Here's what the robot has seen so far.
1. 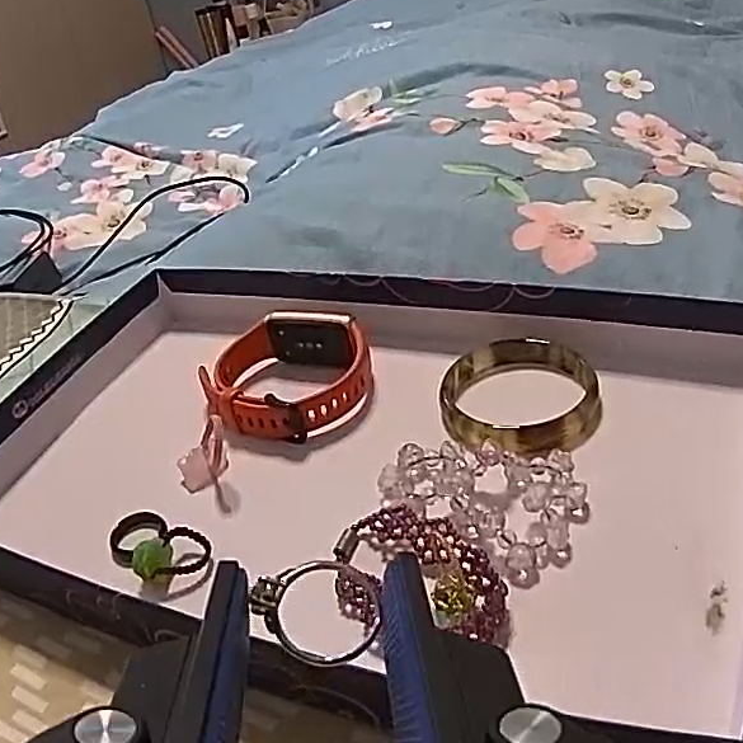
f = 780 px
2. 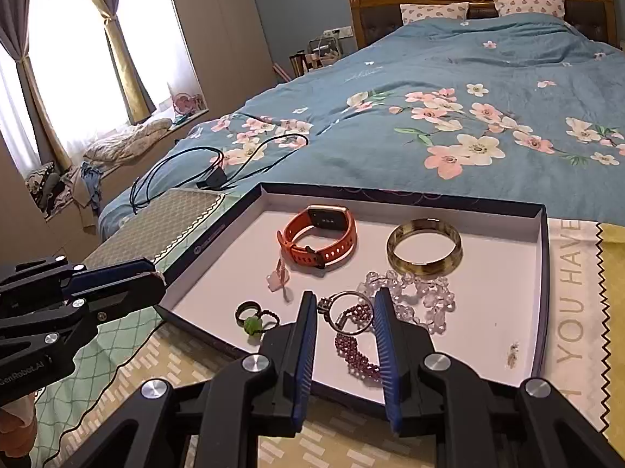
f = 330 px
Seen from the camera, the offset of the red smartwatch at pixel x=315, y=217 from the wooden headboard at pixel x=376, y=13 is 9.9 inches to the left, 55.8 inches down and 65.5 inches back.
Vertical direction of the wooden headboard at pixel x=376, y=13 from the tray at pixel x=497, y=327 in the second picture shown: up
